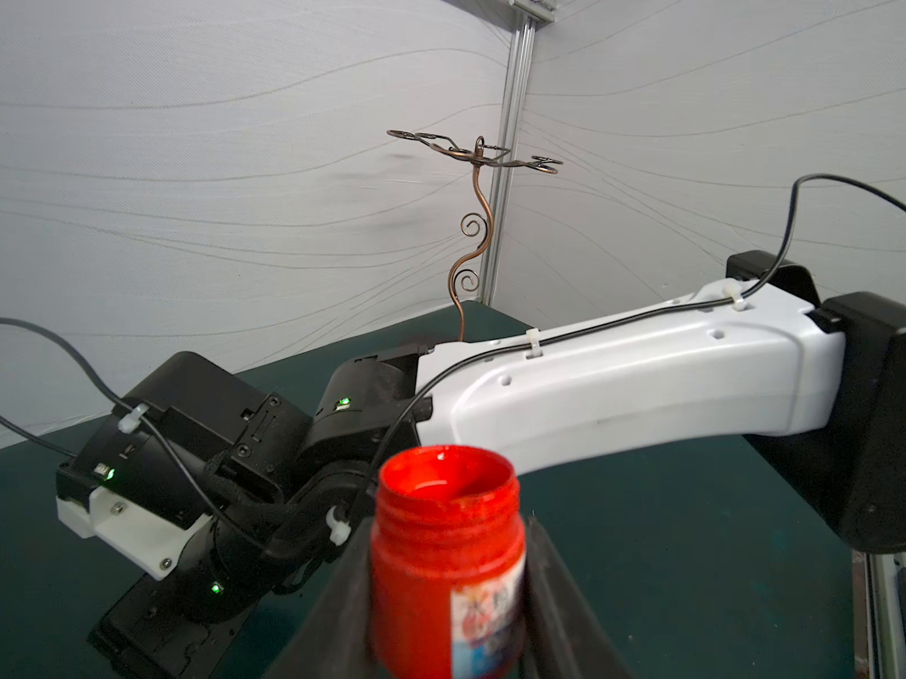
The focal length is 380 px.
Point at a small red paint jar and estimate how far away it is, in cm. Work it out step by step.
Pixel: (432, 602)
Opposite edges: (371, 562), (523, 562)
Apparent span = 523 - 371 = 152 px
Actual span ≈ 3.0 cm
Depth = focal length · actual span / apparent span = 380 · 3.0 / 152 = 7.5 cm
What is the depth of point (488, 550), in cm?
7.1
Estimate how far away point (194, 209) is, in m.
0.480
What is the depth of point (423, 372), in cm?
18.4
